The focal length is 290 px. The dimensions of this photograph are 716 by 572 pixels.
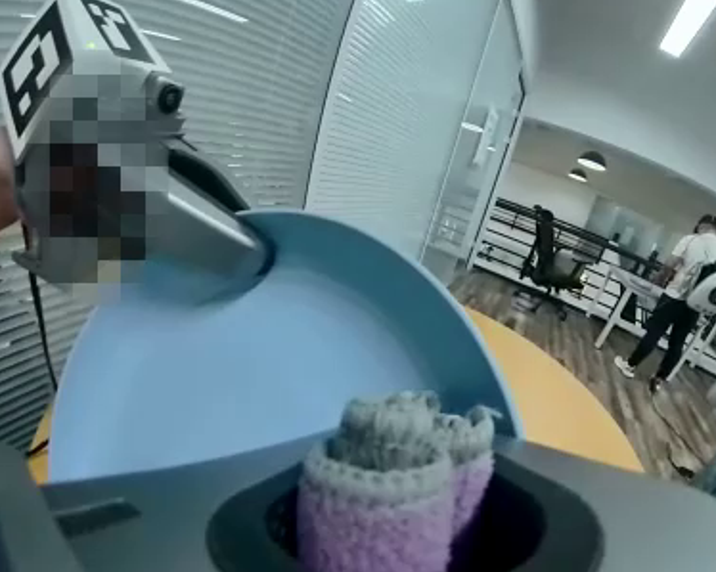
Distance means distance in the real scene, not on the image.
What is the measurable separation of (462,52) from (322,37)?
964 mm

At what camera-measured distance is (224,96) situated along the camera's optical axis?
21.10 inches

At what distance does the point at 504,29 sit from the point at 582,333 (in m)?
2.934

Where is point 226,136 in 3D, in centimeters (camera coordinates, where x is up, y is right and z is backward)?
(32.3, -29.7, -58.9)

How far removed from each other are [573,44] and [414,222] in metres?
3.391

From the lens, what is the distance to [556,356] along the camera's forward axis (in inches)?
78.15

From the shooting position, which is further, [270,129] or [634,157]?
[634,157]

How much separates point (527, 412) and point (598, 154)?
5.247m

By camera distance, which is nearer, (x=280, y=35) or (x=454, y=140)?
(x=280, y=35)

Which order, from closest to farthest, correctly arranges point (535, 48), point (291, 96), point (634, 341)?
point (291, 96)
point (535, 48)
point (634, 341)

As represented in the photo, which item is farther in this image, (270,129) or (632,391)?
(632,391)

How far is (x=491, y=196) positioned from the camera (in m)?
3.130

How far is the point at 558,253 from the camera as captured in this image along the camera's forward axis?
259.1 cm

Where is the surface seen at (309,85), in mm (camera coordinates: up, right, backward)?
(517, -143, -672)

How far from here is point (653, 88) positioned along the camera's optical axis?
184.9 cm

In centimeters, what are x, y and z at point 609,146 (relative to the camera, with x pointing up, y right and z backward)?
(172.8, 293.3, -244.5)

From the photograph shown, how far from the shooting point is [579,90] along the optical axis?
2.396 metres

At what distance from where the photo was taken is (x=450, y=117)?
4.511ft

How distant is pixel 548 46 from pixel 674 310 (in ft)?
10.872

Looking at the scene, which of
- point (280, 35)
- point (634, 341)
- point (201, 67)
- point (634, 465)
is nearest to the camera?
point (634, 465)

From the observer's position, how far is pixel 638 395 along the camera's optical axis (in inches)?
63.13

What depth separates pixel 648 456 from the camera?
3.477 ft

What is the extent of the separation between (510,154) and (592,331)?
2400 mm
